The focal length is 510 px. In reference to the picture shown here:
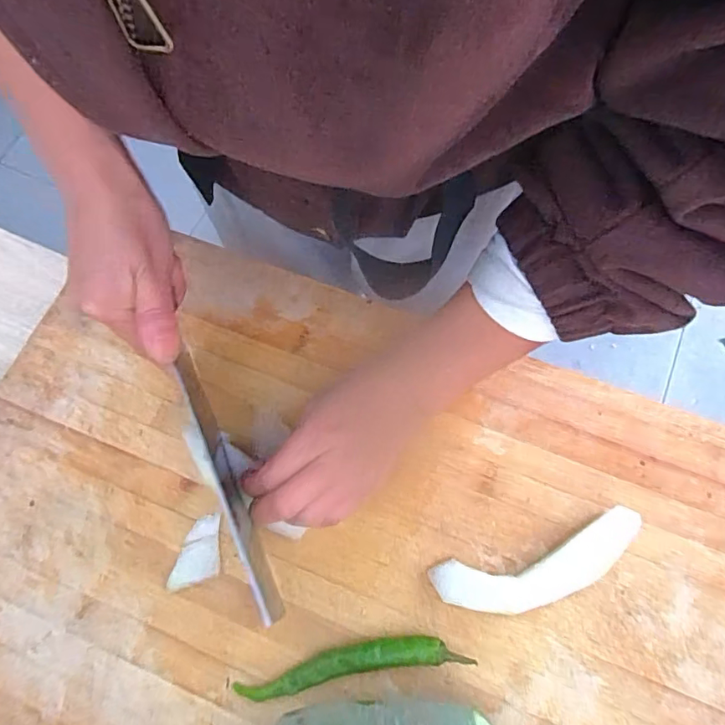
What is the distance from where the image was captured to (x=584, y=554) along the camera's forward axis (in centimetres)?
30.1

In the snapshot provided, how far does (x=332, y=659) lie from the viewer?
0.979 feet

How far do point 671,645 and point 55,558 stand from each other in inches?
15.24

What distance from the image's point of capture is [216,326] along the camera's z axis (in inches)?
14.83

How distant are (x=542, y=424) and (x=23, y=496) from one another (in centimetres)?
35.2

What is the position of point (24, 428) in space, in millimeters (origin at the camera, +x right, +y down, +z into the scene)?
(-236, 46, 355)

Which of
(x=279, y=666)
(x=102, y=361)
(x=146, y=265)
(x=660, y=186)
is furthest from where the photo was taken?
(x=102, y=361)

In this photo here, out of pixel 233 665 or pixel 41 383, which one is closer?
pixel 233 665

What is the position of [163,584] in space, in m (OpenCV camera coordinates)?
(-0.126, 0.141, 0.323)

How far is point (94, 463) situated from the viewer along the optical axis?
1.136 feet

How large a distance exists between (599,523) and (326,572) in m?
0.174

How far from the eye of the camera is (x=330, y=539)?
1.097 ft

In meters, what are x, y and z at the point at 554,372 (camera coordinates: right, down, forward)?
(0.137, 0.007, 0.362)

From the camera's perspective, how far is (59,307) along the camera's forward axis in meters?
0.386

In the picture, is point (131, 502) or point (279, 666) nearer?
point (279, 666)

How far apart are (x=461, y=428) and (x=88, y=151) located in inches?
10.85

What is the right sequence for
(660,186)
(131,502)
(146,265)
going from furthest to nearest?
(131,502)
(146,265)
(660,186)

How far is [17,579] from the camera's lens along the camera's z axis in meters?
0.323

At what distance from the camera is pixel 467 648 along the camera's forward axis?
310 mm

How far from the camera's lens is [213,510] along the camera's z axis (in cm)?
33.6

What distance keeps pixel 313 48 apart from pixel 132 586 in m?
0.321

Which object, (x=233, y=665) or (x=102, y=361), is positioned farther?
(x=102, y=361)

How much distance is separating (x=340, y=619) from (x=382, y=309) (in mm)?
212
